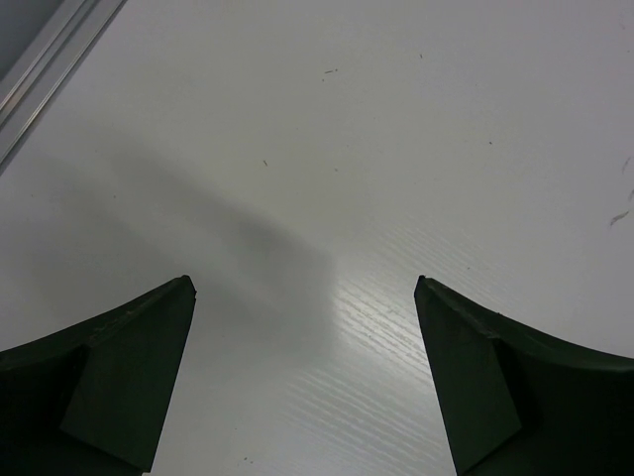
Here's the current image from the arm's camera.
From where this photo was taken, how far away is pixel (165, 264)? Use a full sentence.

Relative to the camera, pixel (165, 264) sits at a depth of 223 mm.

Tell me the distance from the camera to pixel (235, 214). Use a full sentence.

From the lens, pixel (235, 214) is about 231 mm away.

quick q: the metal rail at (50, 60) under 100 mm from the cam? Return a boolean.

False

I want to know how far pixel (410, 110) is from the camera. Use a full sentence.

Along the camera's viewing axis, pixel (410, 110) is 253 mm out.

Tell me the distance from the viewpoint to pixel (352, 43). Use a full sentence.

Along the camera's viewing axis, pixel (352, 43) is 250 mm out.

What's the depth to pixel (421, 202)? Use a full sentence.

The depth of pixel (421, 202) is 249 mm.

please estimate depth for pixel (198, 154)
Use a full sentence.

The depth of pixel (198, 154) is 231 mm.

